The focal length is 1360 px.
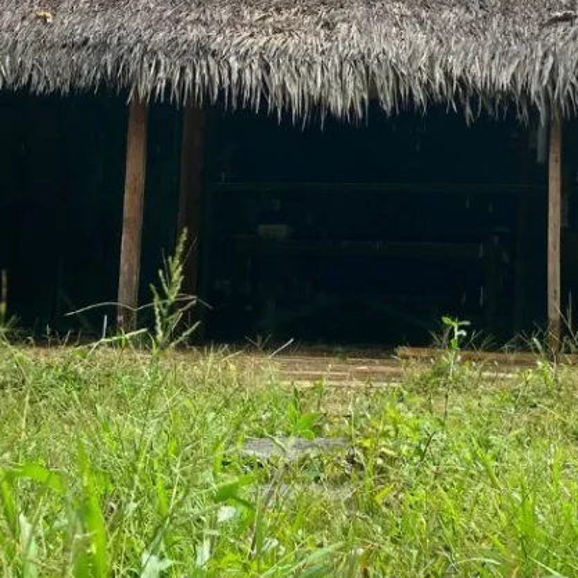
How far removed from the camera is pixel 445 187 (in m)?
9.15

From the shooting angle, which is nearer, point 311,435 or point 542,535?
point 542,535

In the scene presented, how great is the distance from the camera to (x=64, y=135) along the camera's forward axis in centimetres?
1046

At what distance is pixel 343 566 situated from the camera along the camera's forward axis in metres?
2.38

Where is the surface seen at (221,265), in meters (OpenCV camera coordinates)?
(-0.50, -0.18, 9.97)

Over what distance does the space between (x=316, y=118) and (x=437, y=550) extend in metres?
7.02

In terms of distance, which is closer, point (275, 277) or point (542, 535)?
point (542, 535)

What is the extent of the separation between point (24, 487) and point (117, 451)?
29cm

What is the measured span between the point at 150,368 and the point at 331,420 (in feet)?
6.36

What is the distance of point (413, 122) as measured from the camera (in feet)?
31.7

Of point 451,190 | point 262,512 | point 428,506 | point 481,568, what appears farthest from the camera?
point 451,190

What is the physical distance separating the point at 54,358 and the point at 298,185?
4.26 m

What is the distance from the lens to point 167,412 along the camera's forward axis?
3063 millimetres

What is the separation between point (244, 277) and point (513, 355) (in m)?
3.39

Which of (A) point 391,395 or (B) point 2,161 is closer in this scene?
(A) point 391,395

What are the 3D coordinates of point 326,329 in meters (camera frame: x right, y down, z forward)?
(0.27, 0.29, 9.92)

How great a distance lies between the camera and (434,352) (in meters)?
6.76

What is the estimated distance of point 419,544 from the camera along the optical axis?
278 cm

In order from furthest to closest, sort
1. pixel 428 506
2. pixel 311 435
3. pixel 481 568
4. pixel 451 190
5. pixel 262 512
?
pixel 451 190 → pixel 311 435 → pixel 428 506 → pixel 481 568 → pixel 262 512

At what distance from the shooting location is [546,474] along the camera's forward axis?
347 centimetres

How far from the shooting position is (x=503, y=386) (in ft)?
18.4

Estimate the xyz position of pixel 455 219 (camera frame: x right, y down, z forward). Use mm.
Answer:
(1194, -500, 9739)

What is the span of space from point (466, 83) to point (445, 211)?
2753mm
